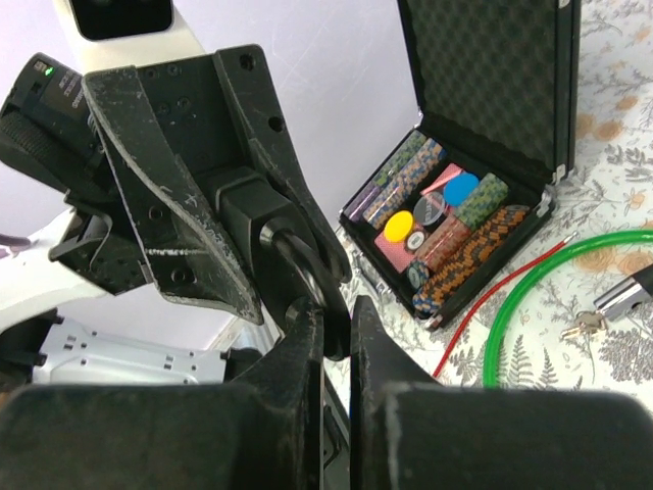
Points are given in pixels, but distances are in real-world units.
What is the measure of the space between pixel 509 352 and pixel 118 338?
0.434 meters

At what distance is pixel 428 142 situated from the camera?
2.135 ft

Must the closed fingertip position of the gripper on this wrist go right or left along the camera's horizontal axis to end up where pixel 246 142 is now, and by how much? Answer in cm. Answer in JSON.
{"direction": "left", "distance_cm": 4.0}

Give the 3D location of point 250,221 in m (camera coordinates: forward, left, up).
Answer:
(0.152, 0.026, 0.008)

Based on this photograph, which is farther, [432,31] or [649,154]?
[432,31]

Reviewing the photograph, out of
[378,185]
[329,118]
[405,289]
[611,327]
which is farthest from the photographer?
[329,118]

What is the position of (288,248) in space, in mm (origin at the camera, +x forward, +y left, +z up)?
(143, 12, -1)

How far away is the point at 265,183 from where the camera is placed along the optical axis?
0.181m

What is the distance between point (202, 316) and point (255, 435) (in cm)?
88.0

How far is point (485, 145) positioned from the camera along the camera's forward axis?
0.567 meters

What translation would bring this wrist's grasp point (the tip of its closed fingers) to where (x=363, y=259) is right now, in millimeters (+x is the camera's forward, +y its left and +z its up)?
(543, -55, -3)

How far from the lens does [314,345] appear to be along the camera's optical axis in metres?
0.098

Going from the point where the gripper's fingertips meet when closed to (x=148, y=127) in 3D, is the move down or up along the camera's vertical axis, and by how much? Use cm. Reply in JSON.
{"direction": "up", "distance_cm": 6.8}

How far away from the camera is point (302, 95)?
0.739 meters

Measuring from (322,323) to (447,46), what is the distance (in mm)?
554

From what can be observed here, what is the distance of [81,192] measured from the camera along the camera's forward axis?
286 millimetres

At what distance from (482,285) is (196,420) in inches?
20.10

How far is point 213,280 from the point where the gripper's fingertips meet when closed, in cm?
5.8

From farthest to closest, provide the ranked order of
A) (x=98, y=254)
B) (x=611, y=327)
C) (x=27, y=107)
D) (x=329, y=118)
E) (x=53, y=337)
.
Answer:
(x=329, y=118) > (x=53, y=337) > (x=611, y=327) > (x=98, y=254) > (x=27, y=107)

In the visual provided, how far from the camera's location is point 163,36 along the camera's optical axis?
21.2cm

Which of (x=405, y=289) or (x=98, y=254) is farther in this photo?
(x=405, y=289)

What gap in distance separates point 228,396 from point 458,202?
57.6cm

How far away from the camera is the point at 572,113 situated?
421 mm

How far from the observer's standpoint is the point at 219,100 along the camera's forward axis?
0.210 m

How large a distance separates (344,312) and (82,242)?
25.5 centimetres

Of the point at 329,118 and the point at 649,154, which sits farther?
the point at 329,118

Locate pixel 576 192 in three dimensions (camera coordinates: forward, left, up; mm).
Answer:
(487, -283, 59)
